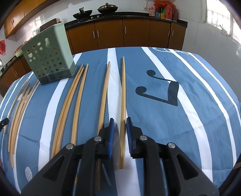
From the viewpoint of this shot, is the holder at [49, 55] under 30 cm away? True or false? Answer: True.
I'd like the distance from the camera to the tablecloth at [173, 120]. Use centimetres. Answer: 12.6 cm.
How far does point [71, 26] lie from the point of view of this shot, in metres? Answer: 0.824 m.
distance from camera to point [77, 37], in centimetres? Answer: 97.5 cm.
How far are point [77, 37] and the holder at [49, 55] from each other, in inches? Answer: 46.8 in.
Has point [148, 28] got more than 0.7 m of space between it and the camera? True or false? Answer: True.
